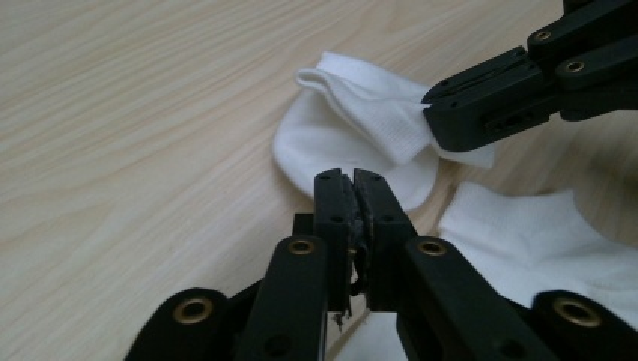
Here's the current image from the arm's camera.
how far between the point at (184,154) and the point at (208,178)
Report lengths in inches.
~0.7in.
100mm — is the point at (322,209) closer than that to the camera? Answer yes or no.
Yes.
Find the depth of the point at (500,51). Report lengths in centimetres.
~23.5cm.
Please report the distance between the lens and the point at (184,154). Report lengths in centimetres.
~15.6cm.
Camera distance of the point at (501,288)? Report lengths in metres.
~0.140m.
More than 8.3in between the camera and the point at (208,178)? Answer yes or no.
No.
